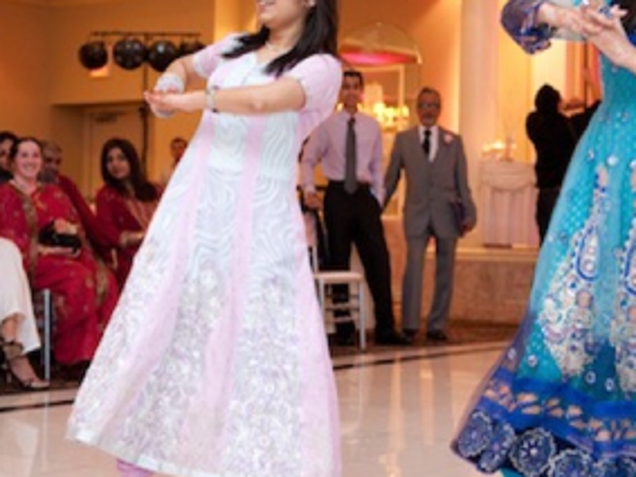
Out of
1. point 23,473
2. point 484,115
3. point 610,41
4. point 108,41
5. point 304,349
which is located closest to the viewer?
point 610,41

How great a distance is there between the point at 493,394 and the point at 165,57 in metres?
11.3

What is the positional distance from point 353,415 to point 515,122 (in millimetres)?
8173

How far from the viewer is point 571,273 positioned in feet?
9.31

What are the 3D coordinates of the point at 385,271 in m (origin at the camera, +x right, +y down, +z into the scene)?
(0.43, 0.21, 8.69)

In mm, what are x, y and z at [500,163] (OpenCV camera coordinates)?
(1510, -624, 11260)

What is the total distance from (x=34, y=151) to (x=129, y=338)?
11.6 ft

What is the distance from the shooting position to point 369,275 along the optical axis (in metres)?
8.66

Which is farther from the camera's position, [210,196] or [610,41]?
[210,196]

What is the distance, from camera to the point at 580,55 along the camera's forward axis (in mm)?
12893

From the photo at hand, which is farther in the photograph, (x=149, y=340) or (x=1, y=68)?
(x=1, y=68)

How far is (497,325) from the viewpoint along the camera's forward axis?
10.5 m

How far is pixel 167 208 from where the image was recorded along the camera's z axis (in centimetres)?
333

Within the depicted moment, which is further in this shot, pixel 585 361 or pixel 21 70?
pixel 21 70

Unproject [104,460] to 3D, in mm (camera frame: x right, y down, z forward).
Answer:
(-689, 717, 4483)

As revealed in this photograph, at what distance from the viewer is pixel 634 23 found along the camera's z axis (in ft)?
9.57

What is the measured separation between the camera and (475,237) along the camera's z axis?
37.4 feet

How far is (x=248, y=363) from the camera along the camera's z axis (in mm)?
3236

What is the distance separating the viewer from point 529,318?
290 cm

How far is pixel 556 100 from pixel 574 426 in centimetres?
651

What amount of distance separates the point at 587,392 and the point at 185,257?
1028mm

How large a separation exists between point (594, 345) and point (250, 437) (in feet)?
2.82

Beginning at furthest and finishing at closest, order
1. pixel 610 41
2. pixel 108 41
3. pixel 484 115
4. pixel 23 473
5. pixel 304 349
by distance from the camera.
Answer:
pixel 108 41 > pixel 484 115 > pixel 23 473 > pixel 304 349 > pixel 610 41
